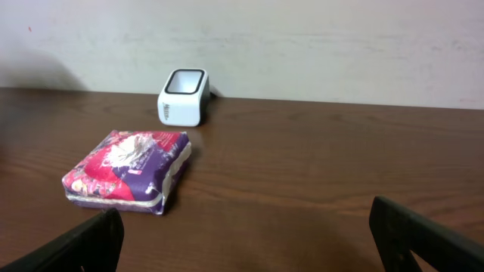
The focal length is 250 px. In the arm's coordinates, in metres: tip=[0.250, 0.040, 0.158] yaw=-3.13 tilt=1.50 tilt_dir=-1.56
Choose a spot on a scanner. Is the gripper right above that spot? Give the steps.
Scanner: pixel (183, 97)
Going straight down, the gripper lands: below the picture
Error right in the picture ~ -0.114 m
Error up in the picture ~ 0.384 m
Picture right, in the arm's axes = (cos(yaw), sin(yaw)) = (cos(-3.13), sin(-3.13)) = (-1.000, -0.012)
Picture up, in the arm's axes = (-sin(yaw), cos(yaw)) = (0.012, -1.000)
Move = error right * picture right + error up * picture up = -0.114 * (-1.000, -0.012) + 0.384 * (0.012, -1.000) = (0.119, -0.383) m
Target = tip + move = (0.250, 0.040) + (0.119, -0.383) = (0.369, -0.343) m
Length of the move = sqrt(0.119**2 + (-0.383)**2) = 0.401 m
Lined up (within 0.02 m)? 0.401 >= 0.02, so no
